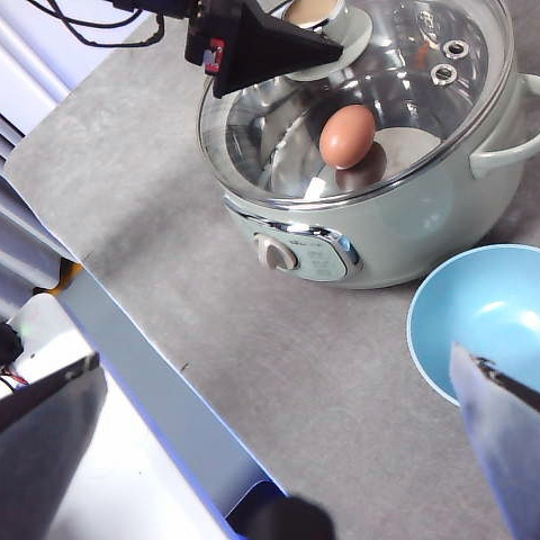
Question: how far do I still have to push forward to be even with the steamer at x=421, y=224
Answer: About 21.7 cm

Question: How far up or down in the gripper frame must the TCP shift to be aligned with the brown egg?
Answer: Up by 2.3 cm

Question: How far are the gripper fingertips from the plate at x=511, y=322?
Answer: About 28.9 cm

Question: Along the tool's pointing axis, how far past the tip is the brown egg?
Answer: About 31.5 cm

Question: What lateral offset do the fingertips have to make up to be aligned with the brown egg?
Answer: Right by 5.3 cm

Question: Before grasping the steamer, should you move the gripper right?
Answer: Yes

